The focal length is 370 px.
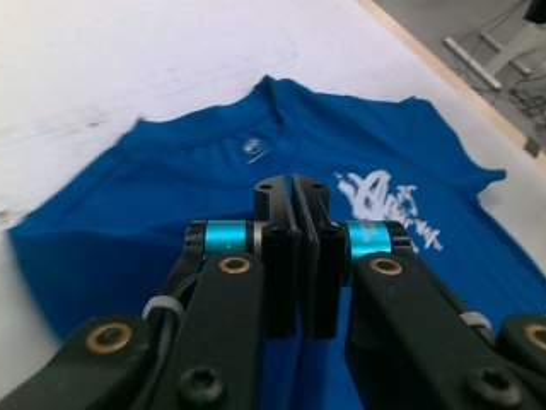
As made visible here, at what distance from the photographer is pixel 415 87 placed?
43.1cm

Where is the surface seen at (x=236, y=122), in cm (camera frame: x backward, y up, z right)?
(-26.7, 6.0, -2.7)

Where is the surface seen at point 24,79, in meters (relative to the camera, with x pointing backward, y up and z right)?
(-0.215, 0.076, -0.150)

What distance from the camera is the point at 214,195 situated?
22.4 cm

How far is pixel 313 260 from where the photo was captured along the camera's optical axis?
0.287 feet

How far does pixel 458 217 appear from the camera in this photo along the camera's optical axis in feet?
1.045

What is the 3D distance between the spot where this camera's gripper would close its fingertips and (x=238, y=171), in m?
0.135

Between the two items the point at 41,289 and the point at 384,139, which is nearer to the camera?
the point at 41,289

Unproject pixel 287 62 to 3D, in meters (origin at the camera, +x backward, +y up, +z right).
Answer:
(-0.348, 0.134, 0.013)

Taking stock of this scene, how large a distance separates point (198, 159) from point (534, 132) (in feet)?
8.675

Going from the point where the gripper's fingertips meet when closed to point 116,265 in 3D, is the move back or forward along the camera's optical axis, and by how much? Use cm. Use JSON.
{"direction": "forward", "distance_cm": 4.4}

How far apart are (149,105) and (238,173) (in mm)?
76

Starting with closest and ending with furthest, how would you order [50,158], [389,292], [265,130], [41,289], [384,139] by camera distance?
[389,292] → [41,289] → [50,158] → [265,130] → [384,139]

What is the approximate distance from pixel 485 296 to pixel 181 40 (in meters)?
0.308

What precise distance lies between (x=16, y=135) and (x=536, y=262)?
0.410m

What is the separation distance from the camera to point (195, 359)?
52 millimetres

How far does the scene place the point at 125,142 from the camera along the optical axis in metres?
0.207

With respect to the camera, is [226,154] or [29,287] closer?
[29,287]

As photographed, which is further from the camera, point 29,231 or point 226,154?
point 226,154

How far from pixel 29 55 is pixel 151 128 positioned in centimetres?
9.4

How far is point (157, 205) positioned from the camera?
205 millimetres

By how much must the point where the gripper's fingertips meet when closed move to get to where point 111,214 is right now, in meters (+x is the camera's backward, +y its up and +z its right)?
(-0.076, 0.003, -0.089)

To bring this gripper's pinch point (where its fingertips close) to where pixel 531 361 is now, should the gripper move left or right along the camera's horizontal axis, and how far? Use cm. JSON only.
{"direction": "right", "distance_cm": 3.4}

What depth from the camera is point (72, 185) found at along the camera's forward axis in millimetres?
187

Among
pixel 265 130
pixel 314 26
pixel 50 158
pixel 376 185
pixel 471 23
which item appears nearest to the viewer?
pixel 50 158

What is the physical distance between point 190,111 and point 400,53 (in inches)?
12.79

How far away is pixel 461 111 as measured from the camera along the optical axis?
44.8 centimetres
